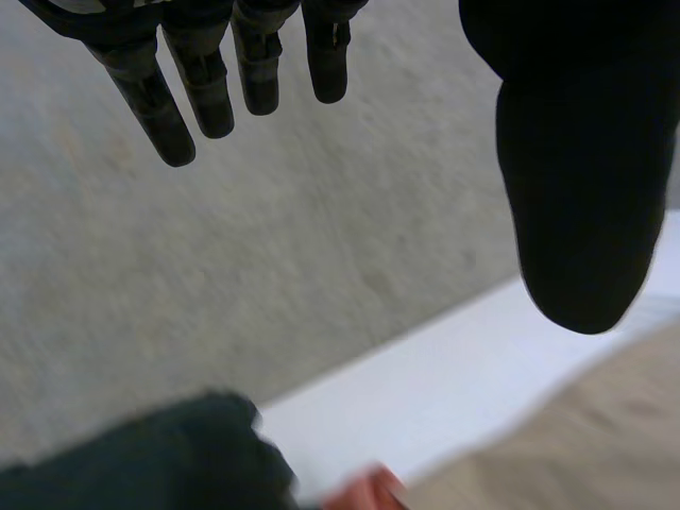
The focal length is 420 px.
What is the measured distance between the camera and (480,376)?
18.99 inches

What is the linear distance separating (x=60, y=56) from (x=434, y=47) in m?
0.547

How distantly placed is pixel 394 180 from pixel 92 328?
1.597 feet

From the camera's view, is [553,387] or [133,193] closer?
[553,387]

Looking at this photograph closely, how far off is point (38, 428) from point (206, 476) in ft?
1.527

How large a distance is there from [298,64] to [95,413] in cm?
56.4

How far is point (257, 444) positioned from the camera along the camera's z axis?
255mm

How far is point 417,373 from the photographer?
550 millimetres

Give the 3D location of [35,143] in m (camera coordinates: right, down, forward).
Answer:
(-0.379, -0.142, 0.512)

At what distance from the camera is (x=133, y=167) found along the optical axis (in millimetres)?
550

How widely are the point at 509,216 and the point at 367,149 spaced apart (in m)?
0.302

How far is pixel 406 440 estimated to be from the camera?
0.418m

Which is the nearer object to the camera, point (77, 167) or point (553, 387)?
point (553, 387)

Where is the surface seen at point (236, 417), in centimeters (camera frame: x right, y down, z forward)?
(-6.7, 10.1, 26.6)

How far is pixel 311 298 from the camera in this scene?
64.0 centimetres

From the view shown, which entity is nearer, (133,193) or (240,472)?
(240,472)

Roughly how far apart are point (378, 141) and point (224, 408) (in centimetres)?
50.8

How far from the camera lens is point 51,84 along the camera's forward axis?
1.691 ft

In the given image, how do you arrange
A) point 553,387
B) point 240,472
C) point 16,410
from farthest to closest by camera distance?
1. point 16,410
2. point 553,387
3. point 240,472

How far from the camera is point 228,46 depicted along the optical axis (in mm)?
581

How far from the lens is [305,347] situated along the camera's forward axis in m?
0.640

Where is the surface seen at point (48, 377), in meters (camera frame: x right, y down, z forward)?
(-0.374, 0.152, 0.527)

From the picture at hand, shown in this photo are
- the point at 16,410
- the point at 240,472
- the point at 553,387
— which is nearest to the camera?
the point at 240,472
